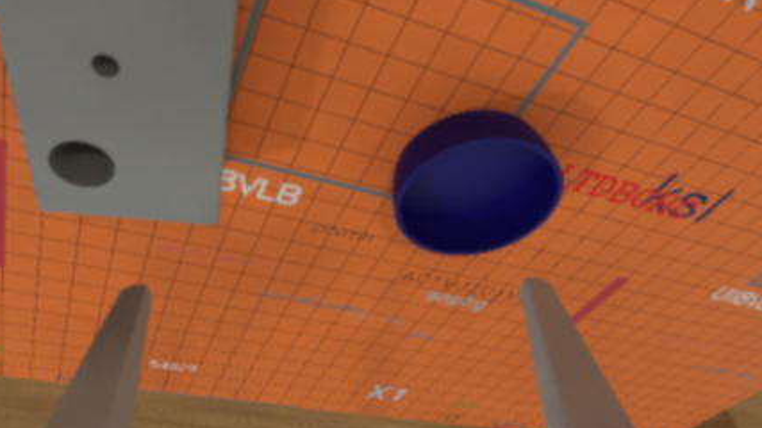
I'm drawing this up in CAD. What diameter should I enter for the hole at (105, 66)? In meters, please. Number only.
0.006
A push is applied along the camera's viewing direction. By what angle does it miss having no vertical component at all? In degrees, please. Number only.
42
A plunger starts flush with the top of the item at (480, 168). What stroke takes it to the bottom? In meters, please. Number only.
0.013
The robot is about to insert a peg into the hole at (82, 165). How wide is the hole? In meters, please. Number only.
0.017
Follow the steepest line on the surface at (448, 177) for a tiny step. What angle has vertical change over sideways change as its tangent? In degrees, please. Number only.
0
